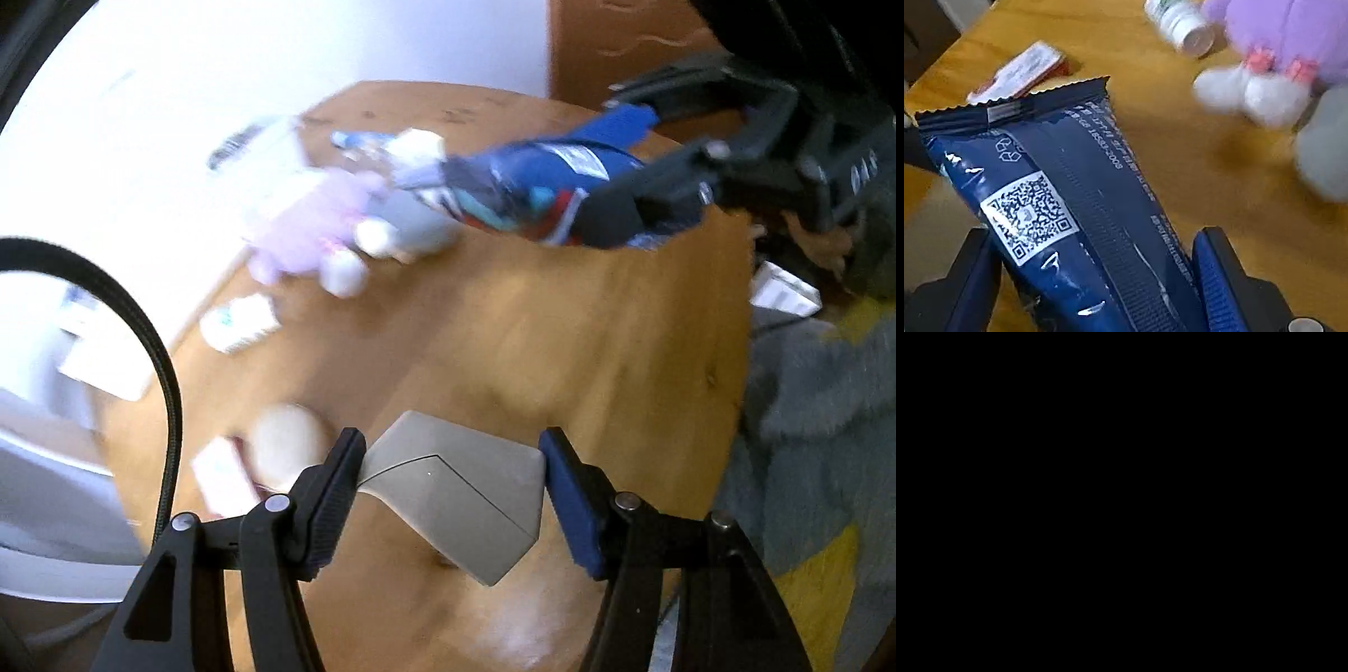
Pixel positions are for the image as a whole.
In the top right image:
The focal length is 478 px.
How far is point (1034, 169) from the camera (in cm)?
10.9
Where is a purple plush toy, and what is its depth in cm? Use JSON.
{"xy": [1308, 28], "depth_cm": 21.9}
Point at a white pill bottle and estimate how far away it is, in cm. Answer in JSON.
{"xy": [1179, 17], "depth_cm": 29.9}
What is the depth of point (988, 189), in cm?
10.6
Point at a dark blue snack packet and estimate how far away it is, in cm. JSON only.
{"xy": [1084, 267], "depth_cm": 10.0}
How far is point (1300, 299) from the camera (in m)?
0.183
